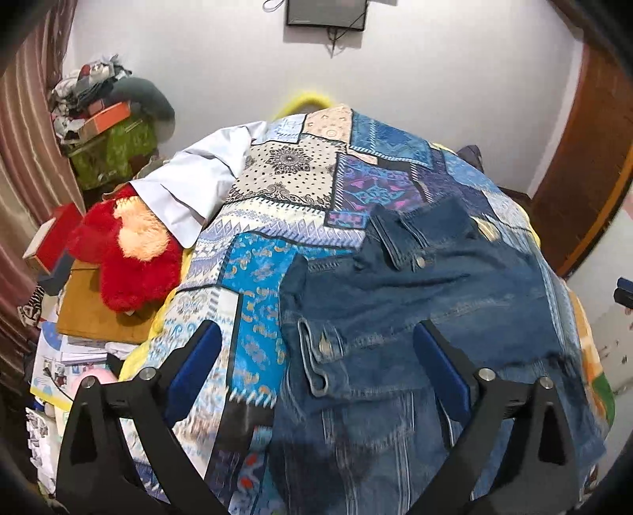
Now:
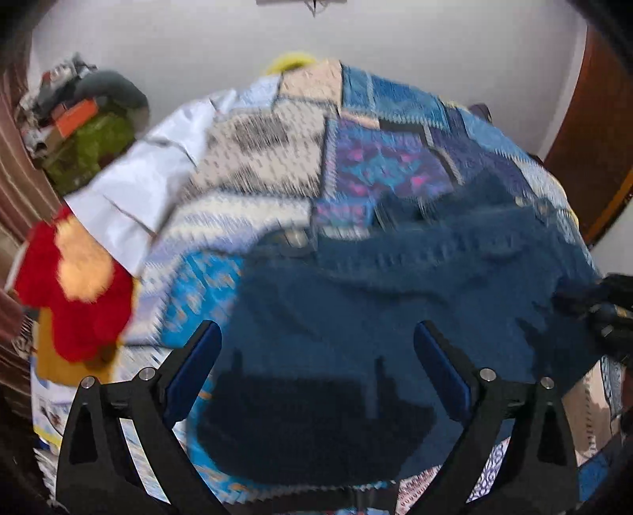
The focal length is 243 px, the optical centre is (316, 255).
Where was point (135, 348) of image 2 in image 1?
[194, 291]
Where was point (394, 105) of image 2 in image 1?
[389, 147]
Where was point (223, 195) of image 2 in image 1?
[262, 199]
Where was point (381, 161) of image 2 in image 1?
[375, 189]
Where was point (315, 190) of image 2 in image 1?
[327, 203]
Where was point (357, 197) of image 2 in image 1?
[356, 211]
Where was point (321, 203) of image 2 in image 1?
[332, 212]
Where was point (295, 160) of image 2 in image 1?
[313, 181]
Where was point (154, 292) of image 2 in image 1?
[207, 257]
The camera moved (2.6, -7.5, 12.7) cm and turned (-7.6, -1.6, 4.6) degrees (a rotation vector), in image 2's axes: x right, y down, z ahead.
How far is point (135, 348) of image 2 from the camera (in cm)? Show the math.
Match in image 1: (194, 291)
Lens distortion: too large to triangulate
Depth by eye ≈ 18.1 cm
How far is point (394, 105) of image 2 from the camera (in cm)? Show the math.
Match in image 1: (389, 147)
Lens distortion: too large to triangulate
Depth by eye ≈ 45.0 cm
